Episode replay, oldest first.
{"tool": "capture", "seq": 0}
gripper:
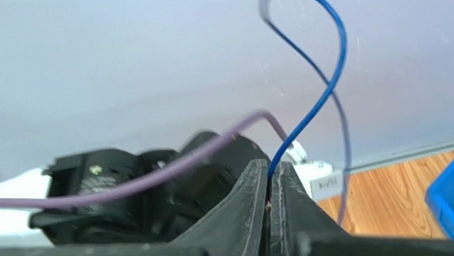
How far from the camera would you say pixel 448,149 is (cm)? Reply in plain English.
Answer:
Roughly 80.9 cm from the viewpoint.
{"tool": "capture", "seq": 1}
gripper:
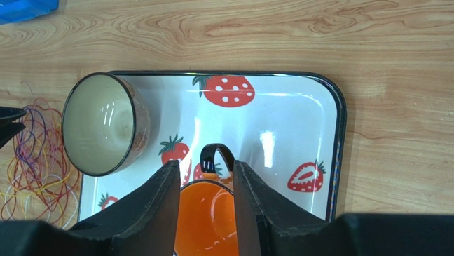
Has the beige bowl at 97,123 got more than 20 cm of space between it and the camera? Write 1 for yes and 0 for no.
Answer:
1
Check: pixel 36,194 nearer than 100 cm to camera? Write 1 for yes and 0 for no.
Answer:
1
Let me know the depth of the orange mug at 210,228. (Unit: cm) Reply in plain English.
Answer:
I'd estimate 34.1 cm.
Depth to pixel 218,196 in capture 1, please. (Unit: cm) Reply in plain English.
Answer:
It's about 35.1 cm away.
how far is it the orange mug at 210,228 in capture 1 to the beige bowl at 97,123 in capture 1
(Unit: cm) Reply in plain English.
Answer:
roughly 21.5 cm
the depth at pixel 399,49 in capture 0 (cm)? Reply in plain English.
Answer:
Depth: 66.4 cm.
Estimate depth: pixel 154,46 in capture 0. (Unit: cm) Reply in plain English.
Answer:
It's 61.8 cm away.
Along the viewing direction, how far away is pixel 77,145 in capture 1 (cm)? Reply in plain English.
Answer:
Roughly 39.2 cm from the viewpoint.
